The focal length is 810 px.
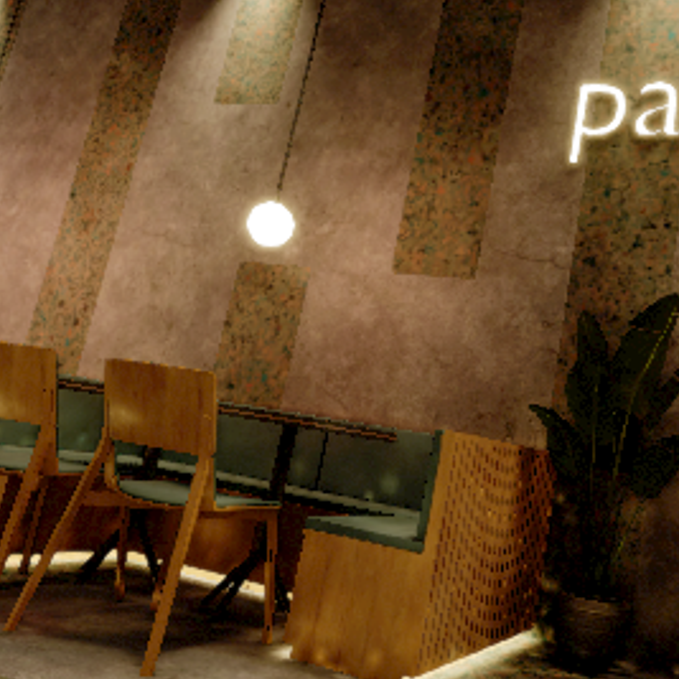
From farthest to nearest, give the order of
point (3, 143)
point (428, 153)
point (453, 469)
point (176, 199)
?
point (3, 143) > point (176, 199) > point (428, 153) > point (453, 469)

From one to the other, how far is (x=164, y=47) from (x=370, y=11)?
1562mm

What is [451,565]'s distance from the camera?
279 centimetres

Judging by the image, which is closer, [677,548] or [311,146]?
[677,548]

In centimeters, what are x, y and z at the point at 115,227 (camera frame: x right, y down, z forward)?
(-135, -73, 551)

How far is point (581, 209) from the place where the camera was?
3.87 m

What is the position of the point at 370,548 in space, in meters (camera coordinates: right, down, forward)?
(0.12, 0.68, 2.79)

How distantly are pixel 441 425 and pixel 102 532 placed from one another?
1.62m

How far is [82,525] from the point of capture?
4056mm

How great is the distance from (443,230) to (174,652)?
7.80 ft

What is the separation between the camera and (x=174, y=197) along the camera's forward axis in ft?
17.4

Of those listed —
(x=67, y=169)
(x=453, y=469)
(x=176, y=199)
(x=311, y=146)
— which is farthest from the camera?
(x=67, y=169)

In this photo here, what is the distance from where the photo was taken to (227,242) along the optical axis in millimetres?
5010

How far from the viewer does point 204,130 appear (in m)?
5.30

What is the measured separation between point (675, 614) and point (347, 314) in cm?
220

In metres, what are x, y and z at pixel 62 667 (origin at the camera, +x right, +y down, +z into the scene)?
(-0.72, 0.88, 2.52)

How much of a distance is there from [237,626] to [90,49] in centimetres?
439

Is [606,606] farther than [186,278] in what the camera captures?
No

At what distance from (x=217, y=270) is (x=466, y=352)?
170cm

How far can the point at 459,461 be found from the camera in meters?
2.75

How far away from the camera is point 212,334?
4.92 meters

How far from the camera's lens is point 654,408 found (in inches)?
130
